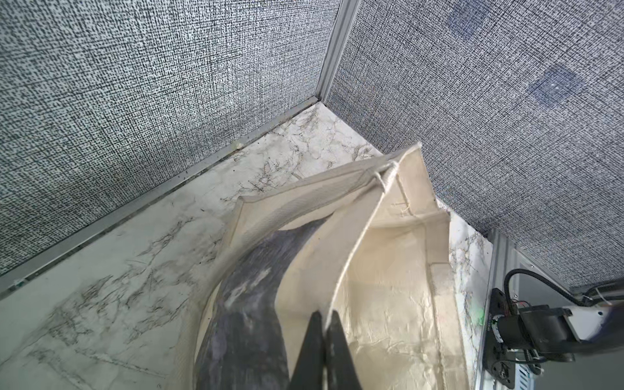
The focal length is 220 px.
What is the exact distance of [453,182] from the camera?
2.340ft

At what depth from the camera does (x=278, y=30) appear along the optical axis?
0.474 m

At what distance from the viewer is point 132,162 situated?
385mm

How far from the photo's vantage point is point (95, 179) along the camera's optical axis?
0.351 metres

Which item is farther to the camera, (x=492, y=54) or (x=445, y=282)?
(x=492, y=54)

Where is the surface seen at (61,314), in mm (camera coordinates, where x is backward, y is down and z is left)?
(-305, 153, 358)

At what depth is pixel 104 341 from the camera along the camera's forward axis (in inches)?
11.99

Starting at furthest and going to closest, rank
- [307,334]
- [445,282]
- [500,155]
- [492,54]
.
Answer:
[500,155], [492,54], [445,282], [307,334]

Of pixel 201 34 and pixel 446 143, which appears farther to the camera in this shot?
pixel 446 143

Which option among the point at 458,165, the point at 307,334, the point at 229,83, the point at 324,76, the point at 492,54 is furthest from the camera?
the point at 324,76

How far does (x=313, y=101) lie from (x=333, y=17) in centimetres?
22.9

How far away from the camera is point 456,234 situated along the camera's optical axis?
64.3 centimetres

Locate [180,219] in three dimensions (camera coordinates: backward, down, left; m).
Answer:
(-0.418, 0.041, 0.260)

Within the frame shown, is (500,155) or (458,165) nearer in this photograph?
(500,155)

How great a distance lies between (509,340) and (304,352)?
591 millimetres

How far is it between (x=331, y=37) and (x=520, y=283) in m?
0.861

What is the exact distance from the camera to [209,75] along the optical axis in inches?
16.05

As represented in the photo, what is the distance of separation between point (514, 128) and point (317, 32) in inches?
22.22

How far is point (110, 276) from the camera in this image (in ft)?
1.123

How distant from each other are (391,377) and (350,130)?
2.035 ft

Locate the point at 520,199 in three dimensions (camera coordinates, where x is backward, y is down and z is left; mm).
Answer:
(-629, 4, -592)

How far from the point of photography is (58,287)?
0.317 m

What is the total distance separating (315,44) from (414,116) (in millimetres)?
356
